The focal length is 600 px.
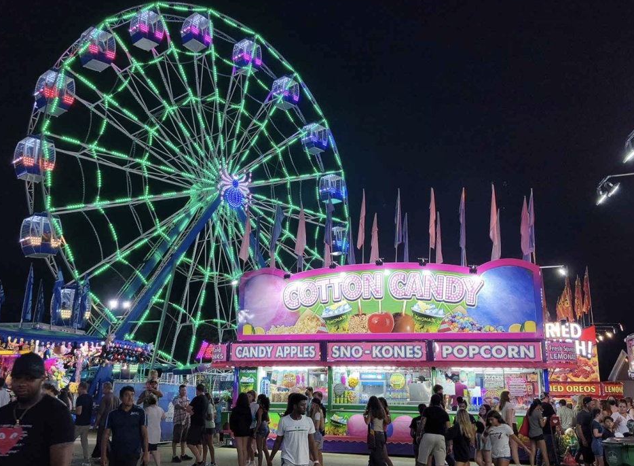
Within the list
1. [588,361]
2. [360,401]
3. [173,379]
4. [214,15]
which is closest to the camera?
[360,401]

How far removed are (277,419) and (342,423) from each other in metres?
1.76

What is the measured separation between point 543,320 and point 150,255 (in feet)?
50.6

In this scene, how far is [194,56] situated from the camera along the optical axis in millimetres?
25363

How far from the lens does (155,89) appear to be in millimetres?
24212

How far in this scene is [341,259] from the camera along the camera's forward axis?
30405mm

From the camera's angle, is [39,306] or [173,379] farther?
[39,306]

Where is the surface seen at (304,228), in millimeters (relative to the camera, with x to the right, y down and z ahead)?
(-473, -163, 22529)

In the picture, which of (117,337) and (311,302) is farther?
(117,337)

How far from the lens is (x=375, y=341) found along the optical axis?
16549mm

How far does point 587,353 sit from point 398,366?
77.6 feet

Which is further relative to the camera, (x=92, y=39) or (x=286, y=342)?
(x=92, y=39)

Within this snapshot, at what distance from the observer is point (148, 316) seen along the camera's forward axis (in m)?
56.3

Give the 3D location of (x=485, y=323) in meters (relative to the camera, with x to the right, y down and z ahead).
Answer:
(4.75, 2.54, 17.00)

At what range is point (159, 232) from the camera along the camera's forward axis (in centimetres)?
2428

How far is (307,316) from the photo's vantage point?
18316 millimetres

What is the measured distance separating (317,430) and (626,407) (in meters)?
8.60

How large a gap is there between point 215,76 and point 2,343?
16750mm

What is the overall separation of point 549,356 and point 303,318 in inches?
324

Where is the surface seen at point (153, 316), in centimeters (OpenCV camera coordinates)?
(-1576, 806, 5742)

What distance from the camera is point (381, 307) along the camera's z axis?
17.6 metres

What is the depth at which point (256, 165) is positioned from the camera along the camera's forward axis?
85.1 ft

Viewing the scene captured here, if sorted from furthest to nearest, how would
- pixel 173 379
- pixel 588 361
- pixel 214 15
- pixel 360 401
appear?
1. pixel 588 361
2. pixel 214 15
3. pixel 173 379
4. pixel 360 401
